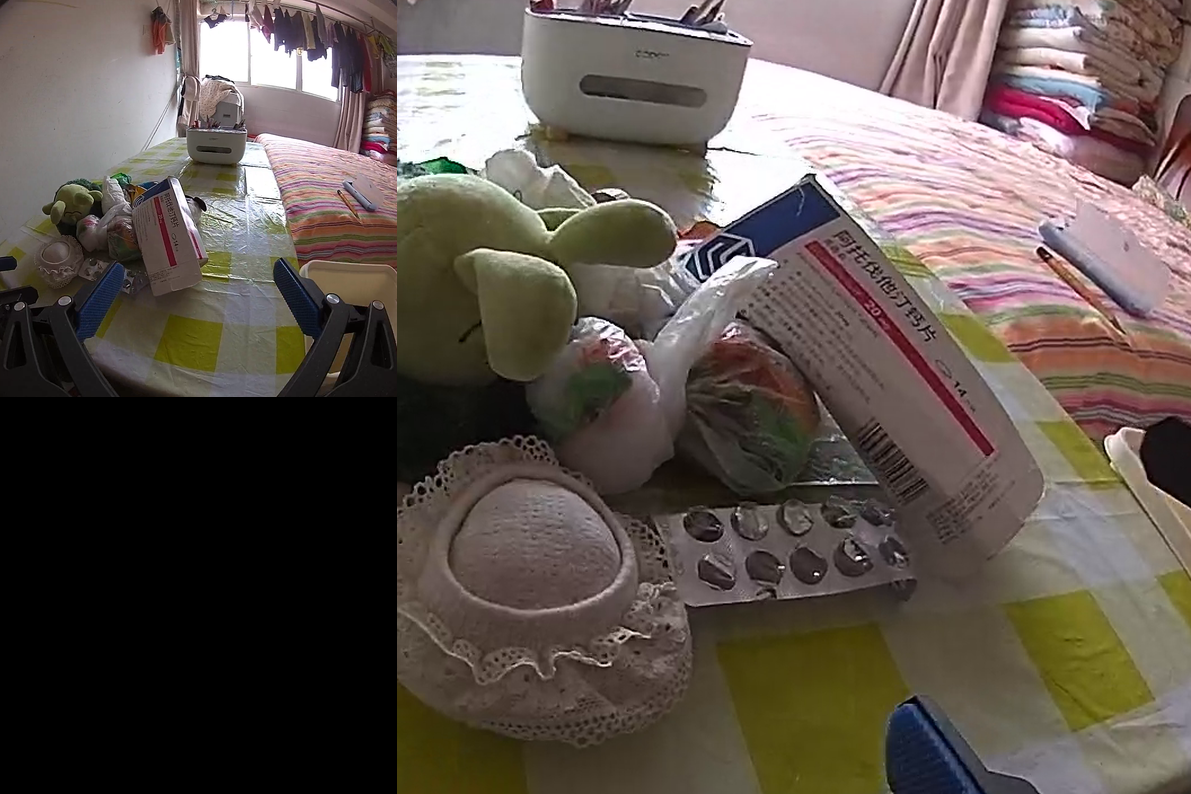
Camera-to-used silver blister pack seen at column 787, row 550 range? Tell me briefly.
It's roughly 20.3 centimeters from the lens.
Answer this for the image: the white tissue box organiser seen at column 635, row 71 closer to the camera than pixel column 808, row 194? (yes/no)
No.
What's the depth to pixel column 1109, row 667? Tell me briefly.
Its depth is about 23.2 centimeters.
